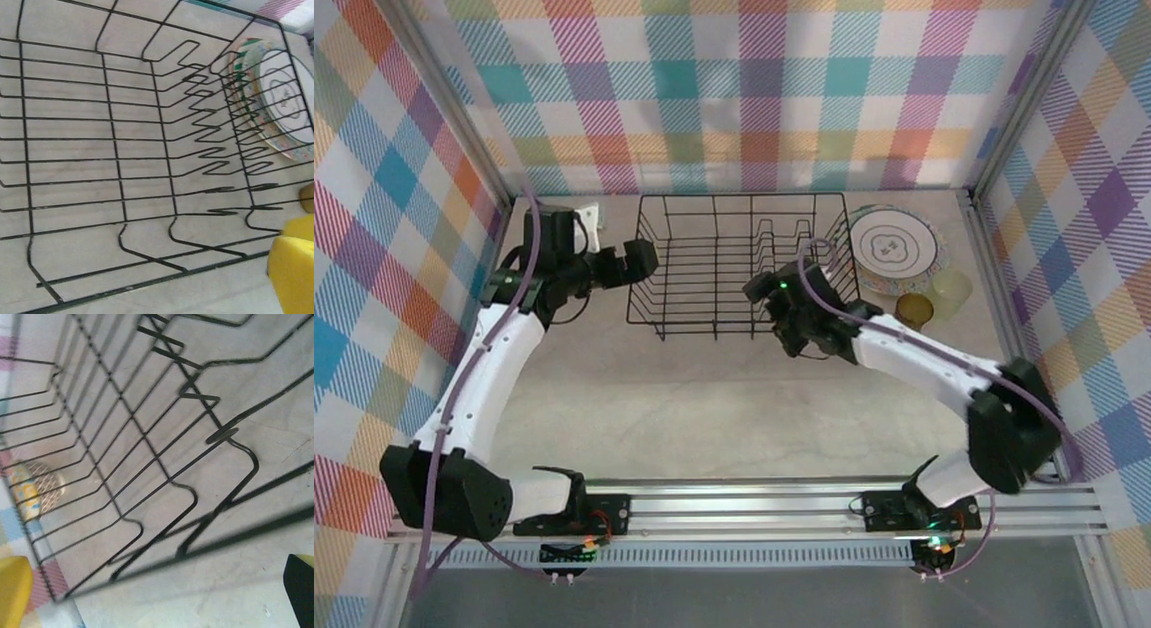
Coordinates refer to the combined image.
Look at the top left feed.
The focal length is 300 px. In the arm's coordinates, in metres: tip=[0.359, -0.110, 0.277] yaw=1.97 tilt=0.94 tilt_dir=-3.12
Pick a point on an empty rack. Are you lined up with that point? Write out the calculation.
Empty rack: at (105, 148)
Spot straight below the gripper: (2, 263)
Gap right in the image ≈ 0.110 m
Gap up in the image ≈ 0.142 m
Image right, in the arm's axes = (cos(yaw), sin(yaw)) = (cos(1.97), sin(1.97)) = (-0.389, 0.921)
Image up, in the arm's axes = (-sin(yaw), cos(yaw)) = (-0.921, -0.389)
Move = gap right · image right + gap up · image up = 0.110 · (-0.389, 0.921) + 0.142 · (-0.921, -0.389) = (-0.174, 0.046) m
Target = tip + move = (0.359, -0.110) + (-0.174, 0.046) = (0.185, -0.064) m
Distance to move = √((-0.174)² + 0.046²) = 0.180 m
Lined up (within 0.02 m)? 0.180 ≥ 0.02, so no
